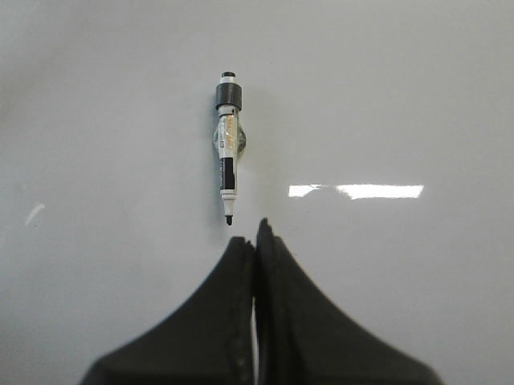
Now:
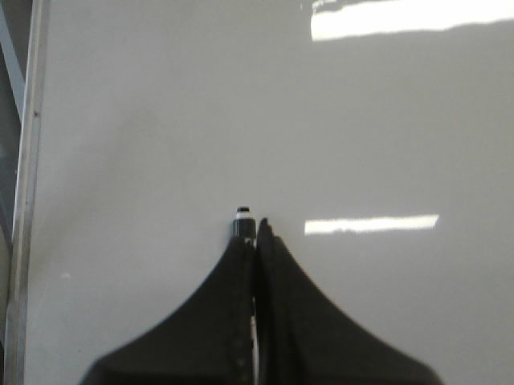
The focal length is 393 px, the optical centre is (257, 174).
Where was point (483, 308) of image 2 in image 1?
[482, 193]
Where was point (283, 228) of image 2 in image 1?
[271, 101]
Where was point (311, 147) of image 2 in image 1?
[308, 15]
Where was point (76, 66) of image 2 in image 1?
out of view
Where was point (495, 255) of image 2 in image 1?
[500, 139]
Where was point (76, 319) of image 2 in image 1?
[35, 188]
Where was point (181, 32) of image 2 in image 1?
out of view
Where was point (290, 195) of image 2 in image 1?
[281, 66]
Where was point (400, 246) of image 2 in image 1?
[399, 126]
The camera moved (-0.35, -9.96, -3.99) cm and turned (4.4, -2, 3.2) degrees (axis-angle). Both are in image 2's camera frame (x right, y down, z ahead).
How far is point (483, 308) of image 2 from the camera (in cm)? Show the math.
In image 1: (482, 193)
Lens distortion: small
With the camera's turn undone = (482, 193) rotated by (-4.4, 2, -3.2) degrees = (504, 211)
Disparity in y = 211 - 308 = -97 px
Pixels from centre = 211 - 174 = 37 px
Depth = (focal length * move down - pixels from centre * move ahead) / disparity = (393 * (-9.96) - 37 * (-3.99)) / (-97) = (-3914.28 - (-147.63)) / (-97) = -3766.65 / (-97) = 38.8 cm
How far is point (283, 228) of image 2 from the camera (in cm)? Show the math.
In image 1: (271, 101)
Lens distortion: small
With the camera's turn undone = (271, 101) rotated by (-4.4, 2, -3.2) degrees = (281, 131)
Disparity in y = 131 - 228 = -97 px
Pixels from centre = 131 - 174 = -43 px
Depth = (focal length * move down - pixels from centre * move ahead) / disparity = (393 * (-9.96) - (-43) * (-3.99)) / (-97) = (-3914.28 - 171.57) / (-97) = -4085.85 / (-97) = 42.1 cm
